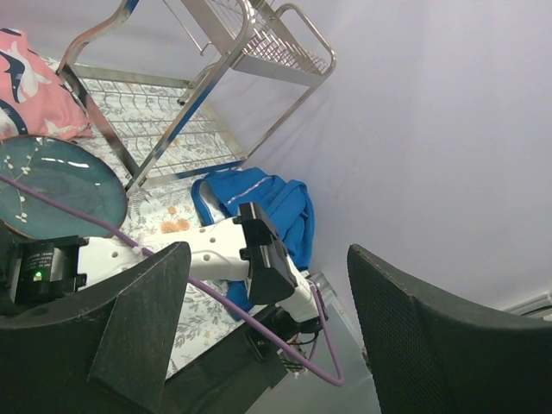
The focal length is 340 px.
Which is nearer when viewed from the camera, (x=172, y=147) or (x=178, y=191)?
(x=178, y=191)

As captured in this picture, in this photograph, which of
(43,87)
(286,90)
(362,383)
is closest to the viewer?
(43,87)

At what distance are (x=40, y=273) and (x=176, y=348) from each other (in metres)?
0.289

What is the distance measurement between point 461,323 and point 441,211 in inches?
32.37

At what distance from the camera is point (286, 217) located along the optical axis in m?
0.817

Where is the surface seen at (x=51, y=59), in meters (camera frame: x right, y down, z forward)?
(-0.476, -0.330, 0.730)

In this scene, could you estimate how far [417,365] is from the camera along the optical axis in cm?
7.8

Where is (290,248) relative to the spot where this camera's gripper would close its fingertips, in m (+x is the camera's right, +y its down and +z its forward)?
(0.049, 0.070, 0.627)

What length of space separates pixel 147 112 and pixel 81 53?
19.8cm

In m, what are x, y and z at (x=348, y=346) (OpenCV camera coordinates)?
(0.209, 0.360, 0.891)

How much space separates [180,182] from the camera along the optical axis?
79.9cm

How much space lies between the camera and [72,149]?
59.0cm

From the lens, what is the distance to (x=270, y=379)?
65.1 centimetres

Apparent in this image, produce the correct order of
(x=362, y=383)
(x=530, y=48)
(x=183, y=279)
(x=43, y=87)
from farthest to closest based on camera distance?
(x=362, y=383) > (x=530, y=48) > (x=43, y=87) > (x=183, y=279)

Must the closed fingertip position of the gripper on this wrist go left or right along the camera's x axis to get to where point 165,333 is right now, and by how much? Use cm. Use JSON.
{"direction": "left", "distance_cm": 3.5}

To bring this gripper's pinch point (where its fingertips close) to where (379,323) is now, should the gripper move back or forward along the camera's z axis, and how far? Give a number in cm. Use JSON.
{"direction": "back", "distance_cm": 4.4}

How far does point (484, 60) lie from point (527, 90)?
105mm

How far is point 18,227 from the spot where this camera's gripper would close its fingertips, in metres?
0.458

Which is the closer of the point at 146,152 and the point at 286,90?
the point at 146,152

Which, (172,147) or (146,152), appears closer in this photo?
(146,152)

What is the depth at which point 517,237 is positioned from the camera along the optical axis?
72.7 cm

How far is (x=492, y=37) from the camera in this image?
2.266 feet

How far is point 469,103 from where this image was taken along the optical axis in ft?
2.397

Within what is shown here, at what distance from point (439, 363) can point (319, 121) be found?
901 mm

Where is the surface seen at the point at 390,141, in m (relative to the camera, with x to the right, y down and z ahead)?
(0.299, -0.169, 0.833)

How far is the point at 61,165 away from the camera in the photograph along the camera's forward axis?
571mm

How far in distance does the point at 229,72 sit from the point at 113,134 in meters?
0.521
